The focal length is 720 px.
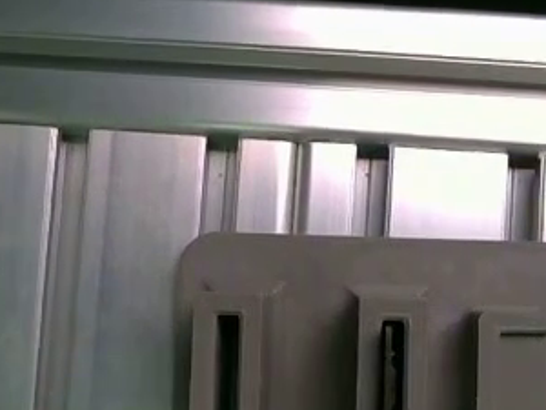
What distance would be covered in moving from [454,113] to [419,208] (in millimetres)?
26

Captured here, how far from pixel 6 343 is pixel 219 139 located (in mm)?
76

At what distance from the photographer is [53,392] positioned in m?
0.187

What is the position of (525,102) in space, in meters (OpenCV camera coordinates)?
(0.066, -0.027, 0.185)

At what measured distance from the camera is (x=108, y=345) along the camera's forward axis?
0.610 feet

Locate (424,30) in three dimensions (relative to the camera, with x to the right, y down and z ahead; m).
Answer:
(0.039, -0.045, 0.187)

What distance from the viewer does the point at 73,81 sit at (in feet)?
0.632

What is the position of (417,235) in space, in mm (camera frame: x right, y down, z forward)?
(37, 8, 183)

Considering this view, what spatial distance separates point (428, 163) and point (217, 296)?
0.066m

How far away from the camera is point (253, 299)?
157 millimetres

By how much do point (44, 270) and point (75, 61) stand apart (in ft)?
0.182

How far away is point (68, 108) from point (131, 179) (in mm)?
25

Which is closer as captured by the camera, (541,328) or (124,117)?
(541,328)

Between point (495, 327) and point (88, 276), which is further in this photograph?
point (88, 276)

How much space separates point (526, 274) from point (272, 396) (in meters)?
0.070

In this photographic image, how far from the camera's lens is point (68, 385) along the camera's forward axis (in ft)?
0.611

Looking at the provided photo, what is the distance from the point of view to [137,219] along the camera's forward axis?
18.9 centimetres

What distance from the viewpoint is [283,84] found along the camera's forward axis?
189 mm

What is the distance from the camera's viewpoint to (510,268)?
6.89 inches

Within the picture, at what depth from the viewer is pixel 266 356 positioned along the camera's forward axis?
0.544 ft
